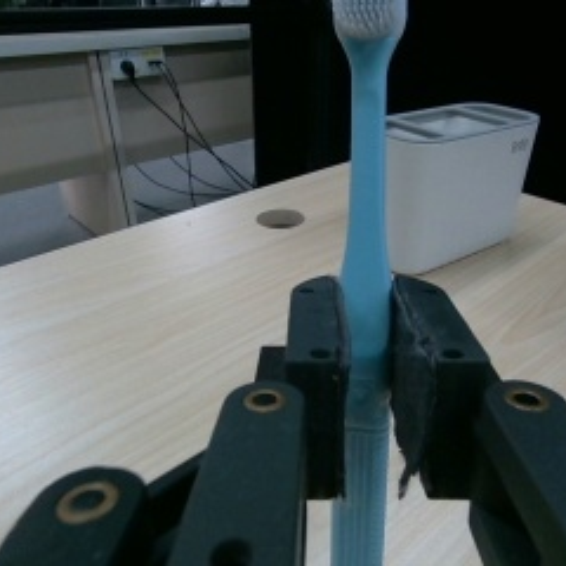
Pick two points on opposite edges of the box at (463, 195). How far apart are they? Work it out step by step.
True span ≈ 13.5 cm
Endpoints: (463, 104), (463, 255)
Apparent span = 255 − 104 = 151 px
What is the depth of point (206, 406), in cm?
28.7
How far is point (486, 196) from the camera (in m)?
0.419
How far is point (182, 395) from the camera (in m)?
0.294
